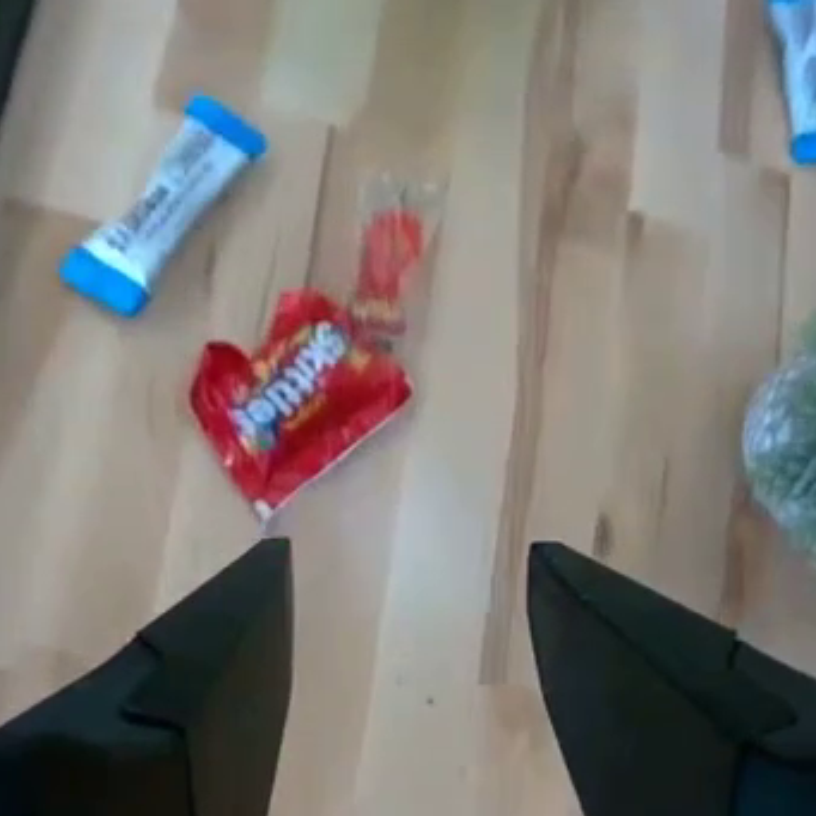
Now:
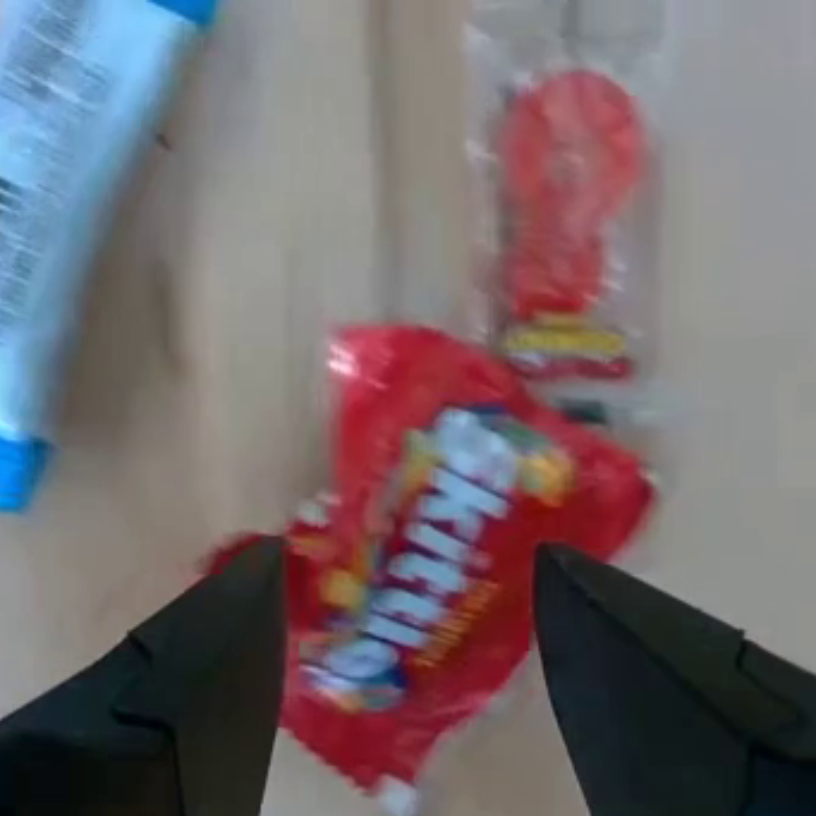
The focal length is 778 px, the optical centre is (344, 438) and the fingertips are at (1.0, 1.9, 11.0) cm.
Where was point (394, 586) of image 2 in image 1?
[282, 378]
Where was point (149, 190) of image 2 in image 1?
[215, 214]
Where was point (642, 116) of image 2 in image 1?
[427, 236]
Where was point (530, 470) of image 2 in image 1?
[350, 352]
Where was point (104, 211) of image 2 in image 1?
[197, 212]
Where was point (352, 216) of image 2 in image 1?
[298, 244]
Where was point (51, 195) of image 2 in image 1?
[180, 198]
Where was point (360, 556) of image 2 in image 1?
[271, 361]
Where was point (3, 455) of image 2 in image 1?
[133, 291]
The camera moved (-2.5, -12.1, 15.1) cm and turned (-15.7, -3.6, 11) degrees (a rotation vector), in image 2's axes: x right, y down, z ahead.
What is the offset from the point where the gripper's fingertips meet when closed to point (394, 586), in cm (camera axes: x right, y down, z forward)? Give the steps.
In image 1: (282, 378)
Lens distortion: small
Without the rotation = (282, 378) rotated by (15.7, 3.6, -11) degrees = (297, 164)
Parallax in y = 164 - 586 = -422 px
Pixels from centre = 164 - 438 = -274 px
Depth = (focal length * move down - pixels from centre * move ahead) / parallax = (778 * (-12.1) - (-274) * 15.1) / (-422) = (-9413.8 - (-4137.4)) / (-422) = -5276.4 / (-422) = 12.5 cm
Right of the camera = (x - centre x) * depth / focal length = (394 - 344) * 12.5 / 778 = 0.8 cm
Down from the camera = (y - centre y) * depth / focal length = (586 - 438) * 12.5 / 778 = 2.4 cm
Offset = (right, down, depth) - fingertips = (0.8, 2.4, 12.5) - (1.0, 1.9, 11.0) = (-0.2, 0.5, 1.5) cm
Between the fingers? maybe
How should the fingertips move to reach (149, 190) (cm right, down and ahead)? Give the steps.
In image 1: (215, 214)
Lens distortion: small
Without the rotation = (215, 214) rotated by (15.7, 3.6, -11) degrees = (185, -9)
Parallax in y = -9 - 190 = -199 px
Pixels from centre = -9 - 438 = -447 px
Depth = (focal length * move down - pixels from centre * move ahead) / parallax = (778 * (-12.1) - (-447) * 15.1) / (-199) = (-9413.8 - (-6749.7)) / (-199) = -2664.1 / (-199) = 13.4 cm
Right of the camera = (x - centre x) * depth / focal length = (149 - 344) * 13.4 / 778 = -3.4 cm
Down from the camera = (y - centre y) * depth / focal length = (190 - 438) * 13.4 / 778 = -4.3 cm
Offset = (right, down, depth) - fingertips = (-3.4, -4.3, 13.4) - (1.0, 1.9, 11.0) = (-4.4, -6.2, 2.4) cm
Between the fingers? no
